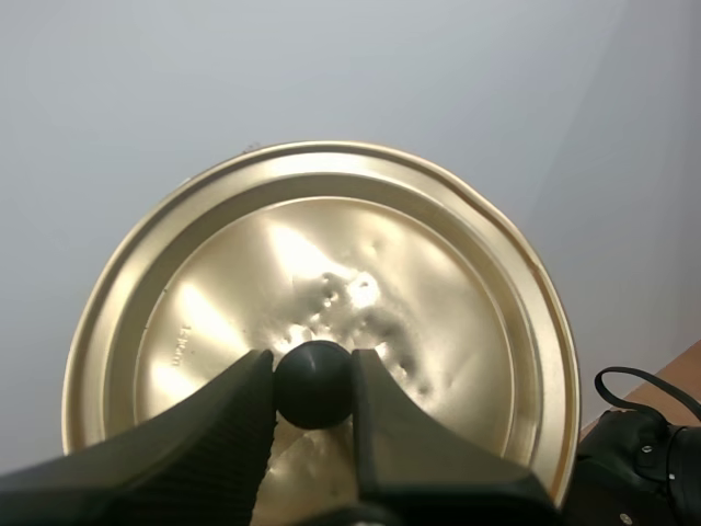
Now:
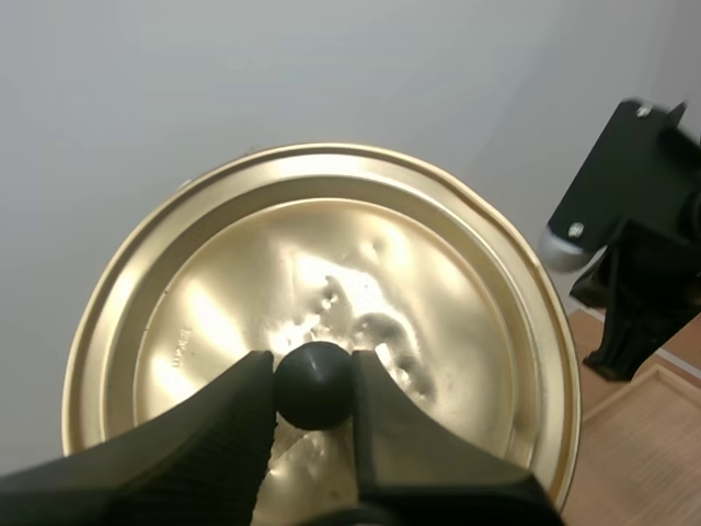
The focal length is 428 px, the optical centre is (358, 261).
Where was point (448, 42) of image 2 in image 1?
[479, 157]
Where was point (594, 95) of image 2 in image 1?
[624, 183]
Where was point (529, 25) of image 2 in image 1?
[550, 134]
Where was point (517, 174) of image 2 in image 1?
[559, 260]
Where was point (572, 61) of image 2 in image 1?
[596, 158]
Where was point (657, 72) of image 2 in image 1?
[685, 156]
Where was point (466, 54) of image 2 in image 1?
[496, 164]
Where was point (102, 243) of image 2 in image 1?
hidden
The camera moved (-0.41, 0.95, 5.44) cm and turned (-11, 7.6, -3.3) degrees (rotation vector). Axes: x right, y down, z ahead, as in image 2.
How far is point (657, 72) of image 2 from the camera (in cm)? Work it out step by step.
In image 1: (685, 156)
Lens distortion: small
Without the rotation = (685, 156) rotated by (11, -7.6, 3.3) degrees = (627, 95)
Parallax in x = 627 − 657 = -30 px
Pixels from centre = 627 − 358 = 269 px
Depth = (focal length × move right − pixels from centre × move ahead) ÷ parallax = (428 × (-0.41) − 269 × 5.44) ÷ (-30) = (-175.48 − 1463.36) ÷ (-30) = -1638.84 ÷ (-30) = 54.6 cm
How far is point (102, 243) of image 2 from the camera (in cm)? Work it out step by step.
In image 1: hidden, so can't triangulate
Estimated depth ≈ 35.7 cm
